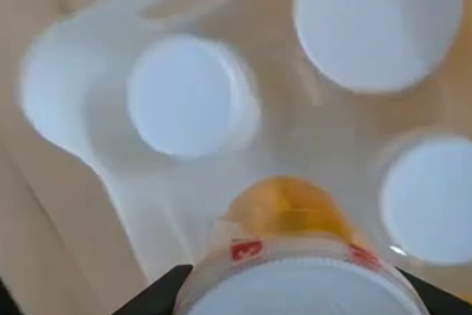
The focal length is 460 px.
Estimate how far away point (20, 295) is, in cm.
26.2
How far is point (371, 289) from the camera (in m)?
0.069
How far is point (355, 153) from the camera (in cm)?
20.1
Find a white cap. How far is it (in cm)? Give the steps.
Position in the image: (193, 103)
Endpoints: (193, 36), (193, 156)
Apparent span = 156 - 36 = 120 px
True span ≈ 3.6 cm
Depth = focal length × true span / apparent span = 460 × 3.6 / 120 = 13.8 cm
